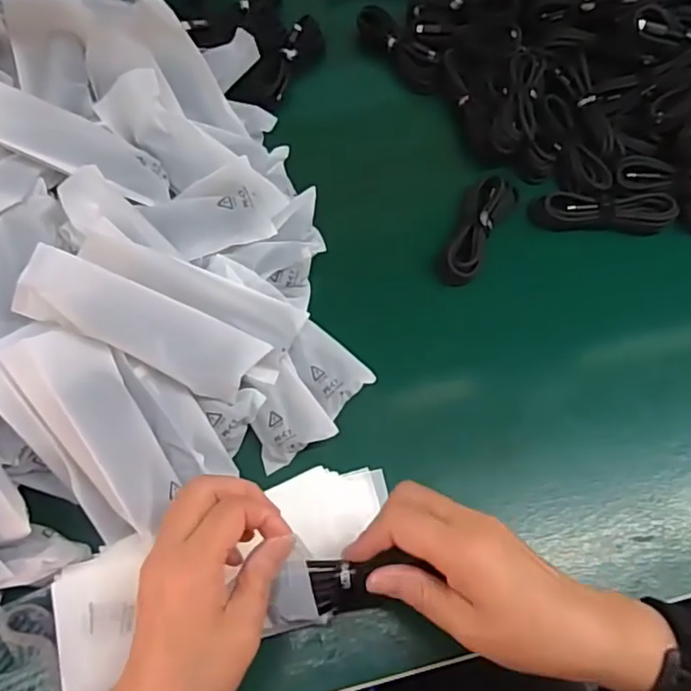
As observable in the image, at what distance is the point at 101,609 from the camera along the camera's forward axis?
0.362 meters

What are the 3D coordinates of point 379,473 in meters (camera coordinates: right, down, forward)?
(0.023, 0.090, 0.414)

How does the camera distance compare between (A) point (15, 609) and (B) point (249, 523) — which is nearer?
(B) point (249, 523)

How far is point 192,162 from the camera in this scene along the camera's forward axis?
46.5cm

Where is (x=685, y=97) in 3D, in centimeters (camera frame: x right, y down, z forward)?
(28.4, -20.7, 51.2)

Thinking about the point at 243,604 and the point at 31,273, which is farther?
the point at 31,273

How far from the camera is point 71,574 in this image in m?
0.370

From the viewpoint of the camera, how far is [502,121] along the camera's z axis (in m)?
0.509

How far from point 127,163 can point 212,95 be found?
12.2 centimetres

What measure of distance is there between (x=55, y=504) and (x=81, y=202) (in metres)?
0.203

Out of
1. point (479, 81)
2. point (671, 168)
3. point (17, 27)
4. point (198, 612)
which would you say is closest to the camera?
point (198, 612)

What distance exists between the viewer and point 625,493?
0.416 m

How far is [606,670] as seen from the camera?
28.2 cm

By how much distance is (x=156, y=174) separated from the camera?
1.448 feet

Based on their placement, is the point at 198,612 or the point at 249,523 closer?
the point at 198,612

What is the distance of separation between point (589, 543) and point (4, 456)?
1.273 feet

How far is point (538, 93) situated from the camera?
533 mm

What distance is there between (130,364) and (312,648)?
214mm

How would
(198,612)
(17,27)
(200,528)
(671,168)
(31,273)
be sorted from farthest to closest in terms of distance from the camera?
1. (671,168)
2. (17,27)
3. (31,273)
4. (200,528)
5. (198,612)

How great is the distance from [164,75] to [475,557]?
43.1cm

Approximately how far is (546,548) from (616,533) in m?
0.049

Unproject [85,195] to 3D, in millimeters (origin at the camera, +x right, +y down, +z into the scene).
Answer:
(-170, -97, 389)

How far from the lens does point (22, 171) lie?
393 mm
